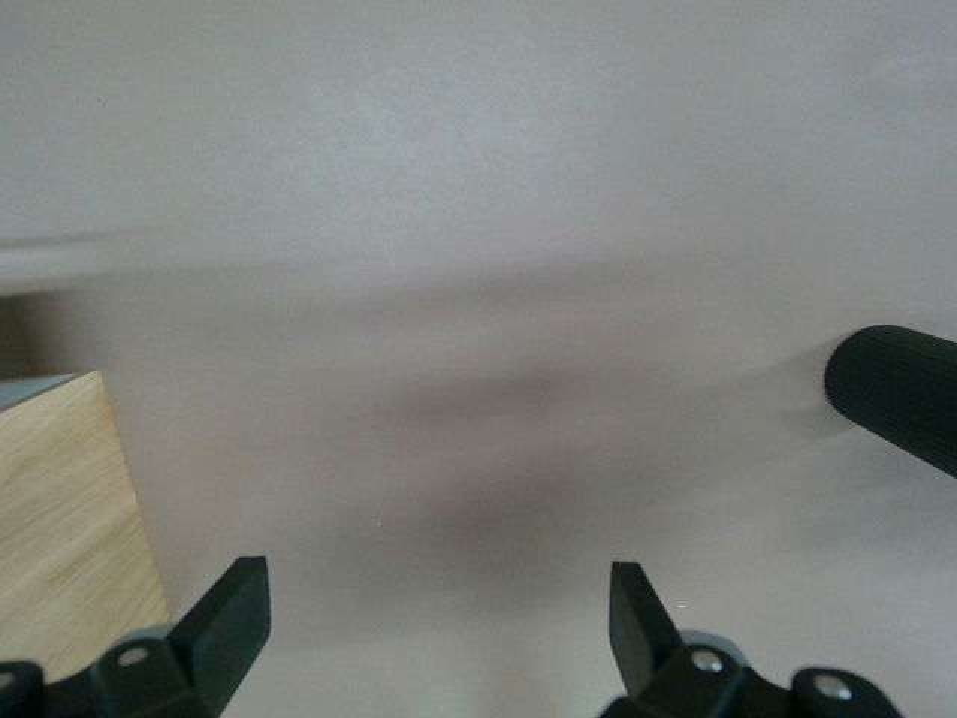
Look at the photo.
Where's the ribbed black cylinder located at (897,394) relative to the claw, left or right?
right
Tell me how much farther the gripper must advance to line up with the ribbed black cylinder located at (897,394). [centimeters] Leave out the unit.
28.7
